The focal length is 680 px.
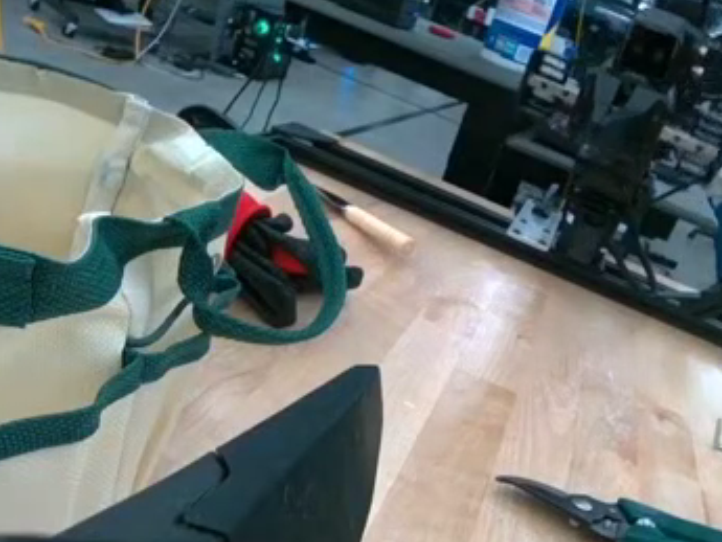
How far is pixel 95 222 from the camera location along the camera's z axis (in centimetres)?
20.2

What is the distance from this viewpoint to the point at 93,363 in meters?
0.20

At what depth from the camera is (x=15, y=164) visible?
32.1 centimetres

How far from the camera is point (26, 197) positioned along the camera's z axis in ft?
1.07

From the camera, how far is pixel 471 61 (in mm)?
1082

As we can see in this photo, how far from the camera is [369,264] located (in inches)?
23.76

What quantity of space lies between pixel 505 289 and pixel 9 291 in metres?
0.52

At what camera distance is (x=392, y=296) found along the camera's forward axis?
1.836 ft

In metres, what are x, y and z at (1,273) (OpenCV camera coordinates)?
(-0.080, 0.000, 0.171)

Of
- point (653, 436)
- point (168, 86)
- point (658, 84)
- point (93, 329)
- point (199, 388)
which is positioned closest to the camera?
point (93, 329)

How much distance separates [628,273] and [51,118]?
588 mm

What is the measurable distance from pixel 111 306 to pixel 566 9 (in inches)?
43.31

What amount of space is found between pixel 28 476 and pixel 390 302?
0.38 meters

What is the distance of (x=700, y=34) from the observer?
0.52 meters

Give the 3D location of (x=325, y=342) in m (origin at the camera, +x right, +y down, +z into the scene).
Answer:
(-0.022, 0.048, 0.471)

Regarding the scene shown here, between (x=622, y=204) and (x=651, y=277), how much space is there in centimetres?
9.0

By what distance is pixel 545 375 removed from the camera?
51.2 centimetres

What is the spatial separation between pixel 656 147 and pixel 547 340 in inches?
7.33

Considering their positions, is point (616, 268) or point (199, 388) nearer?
point (199, 388)

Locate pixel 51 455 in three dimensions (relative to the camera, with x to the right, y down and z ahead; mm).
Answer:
(-76, 46, 187)

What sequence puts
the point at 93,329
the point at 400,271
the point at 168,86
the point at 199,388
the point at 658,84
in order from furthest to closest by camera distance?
the point at 168,86 > the point at 400,271 > the point at 658,84 > the point at 199,388 > the point at 93,329

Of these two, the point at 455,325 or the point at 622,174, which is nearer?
the point at 455,325

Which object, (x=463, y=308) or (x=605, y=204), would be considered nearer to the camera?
(x=463, y=308)
